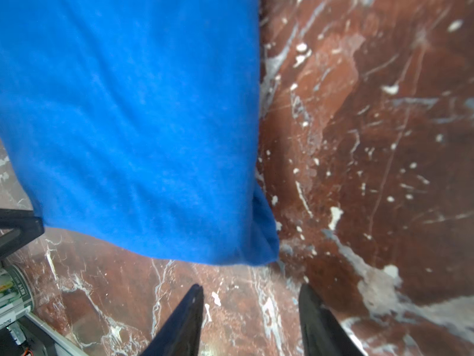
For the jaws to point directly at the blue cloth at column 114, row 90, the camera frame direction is up.
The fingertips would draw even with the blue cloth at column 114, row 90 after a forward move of 4.9 cm.
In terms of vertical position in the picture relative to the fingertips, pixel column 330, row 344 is further down.
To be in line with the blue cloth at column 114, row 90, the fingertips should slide 6.7 cm to the left.
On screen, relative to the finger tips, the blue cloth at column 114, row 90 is higher.
